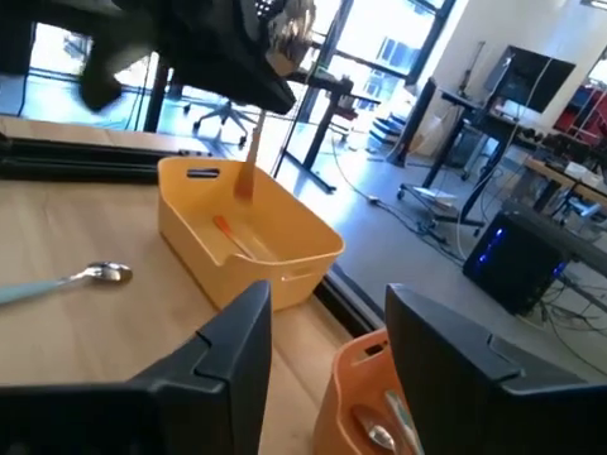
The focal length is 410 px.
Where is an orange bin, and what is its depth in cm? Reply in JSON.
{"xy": [281, 248], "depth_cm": 50.8}
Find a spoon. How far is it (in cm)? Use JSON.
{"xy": [109, 272], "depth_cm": 38.3}
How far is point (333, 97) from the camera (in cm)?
318.6
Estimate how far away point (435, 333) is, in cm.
7.6
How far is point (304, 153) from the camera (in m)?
3.661
